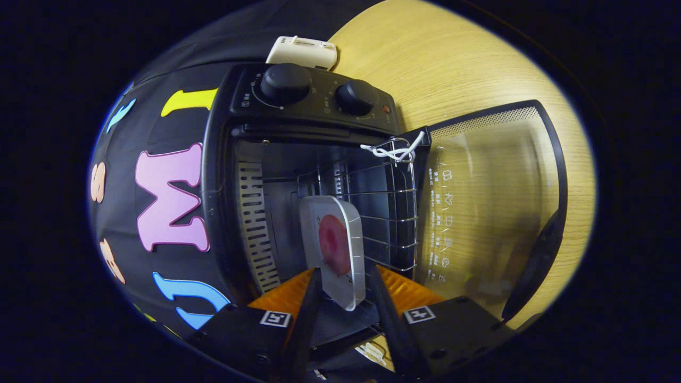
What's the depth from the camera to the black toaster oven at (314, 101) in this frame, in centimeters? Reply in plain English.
The distance between the lens and the black toaster oven at (314, 101) is 10.1 centimeters.

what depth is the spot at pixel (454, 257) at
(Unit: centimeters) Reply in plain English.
In this image, the depth of the spot at pixel (454, 257) is roughly 16.2 centimeters.

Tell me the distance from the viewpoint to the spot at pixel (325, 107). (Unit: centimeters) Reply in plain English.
In this image, the depth of the spot at pixel (325, 107) is roughly 10.6 centimeters.

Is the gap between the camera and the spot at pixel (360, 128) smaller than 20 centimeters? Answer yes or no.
yes

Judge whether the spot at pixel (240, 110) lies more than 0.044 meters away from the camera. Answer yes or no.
yes

